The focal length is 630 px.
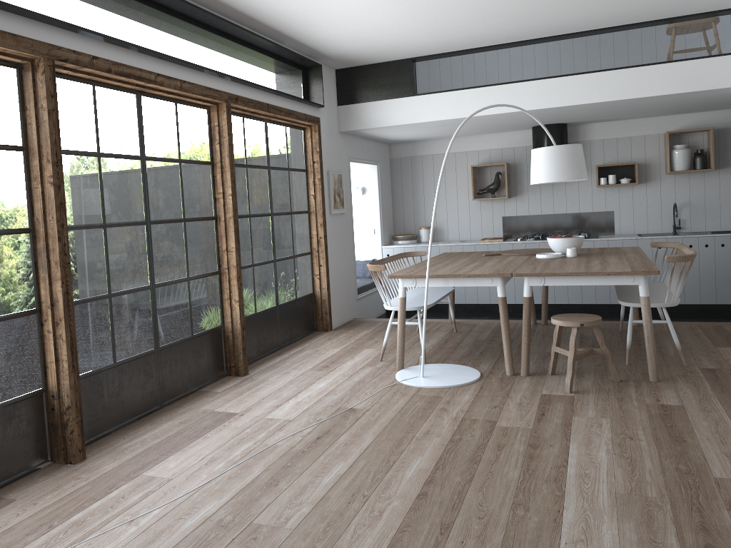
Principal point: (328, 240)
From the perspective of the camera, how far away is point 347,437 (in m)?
3.55

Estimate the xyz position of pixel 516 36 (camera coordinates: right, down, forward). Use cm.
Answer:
(181, -198, 610)

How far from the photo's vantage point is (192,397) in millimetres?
4533

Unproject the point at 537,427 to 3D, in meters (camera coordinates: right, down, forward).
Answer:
(1.17, 1.04, 3.52)

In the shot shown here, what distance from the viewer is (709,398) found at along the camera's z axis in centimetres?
382

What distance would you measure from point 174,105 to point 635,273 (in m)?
3.39

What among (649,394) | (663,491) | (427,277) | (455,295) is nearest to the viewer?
(663,491)

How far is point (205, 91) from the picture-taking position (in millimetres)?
4673

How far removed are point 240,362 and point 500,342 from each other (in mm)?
2319

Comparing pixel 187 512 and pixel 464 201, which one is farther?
pixel 464 201

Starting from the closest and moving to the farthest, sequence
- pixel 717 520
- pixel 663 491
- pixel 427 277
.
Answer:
pixel 717 520, pixel 663 491, pixel 427 277

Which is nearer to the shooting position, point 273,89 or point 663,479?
point 663,479

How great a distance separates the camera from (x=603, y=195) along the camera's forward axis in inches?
308

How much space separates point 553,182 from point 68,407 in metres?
4.15

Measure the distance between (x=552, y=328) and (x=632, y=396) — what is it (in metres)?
2.18

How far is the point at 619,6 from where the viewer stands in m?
5.34

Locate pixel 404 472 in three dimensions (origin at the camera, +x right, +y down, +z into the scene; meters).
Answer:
(0.37, 1.12, 3.03)

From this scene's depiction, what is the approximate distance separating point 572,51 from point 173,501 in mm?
5453

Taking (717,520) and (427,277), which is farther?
(427,277)

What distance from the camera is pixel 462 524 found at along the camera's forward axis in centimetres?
251

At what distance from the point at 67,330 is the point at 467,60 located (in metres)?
4.89

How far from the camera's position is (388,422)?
374 cm

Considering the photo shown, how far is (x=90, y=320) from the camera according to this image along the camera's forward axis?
3730 millimetres
